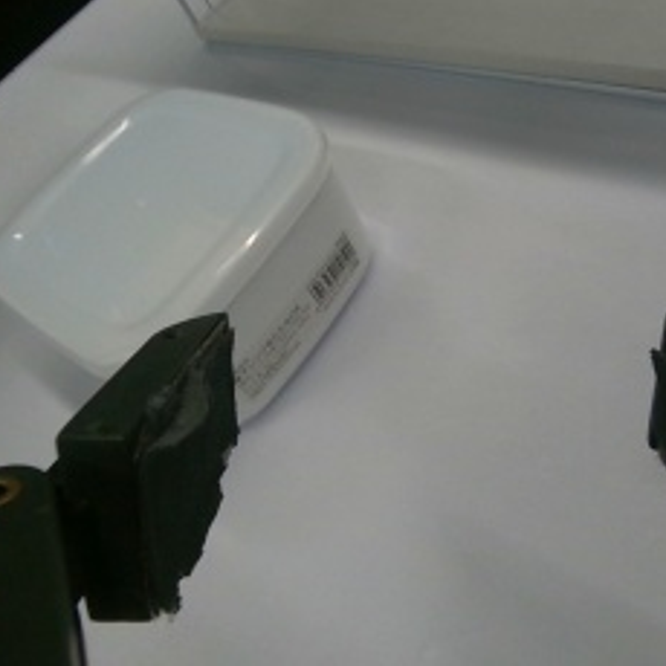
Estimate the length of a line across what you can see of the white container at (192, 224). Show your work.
True size ≈ 10.7 cm
Edges: (93, 369), (301, 116)
Apparent size = √((301 − 93)² + (369 − 116)²) = 328 px
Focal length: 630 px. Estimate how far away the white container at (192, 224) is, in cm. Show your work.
Depth = focal length × true size / apparent size = 630 × 10.7 / 328 = 20.6 cm
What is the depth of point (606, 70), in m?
0.26
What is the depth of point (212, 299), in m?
0.19
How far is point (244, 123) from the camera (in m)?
0.23
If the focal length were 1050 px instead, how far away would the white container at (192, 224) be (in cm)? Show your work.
Depth = focal length × true size / apparent size = 1050 × 10.7 / 328 = 34.3 cm
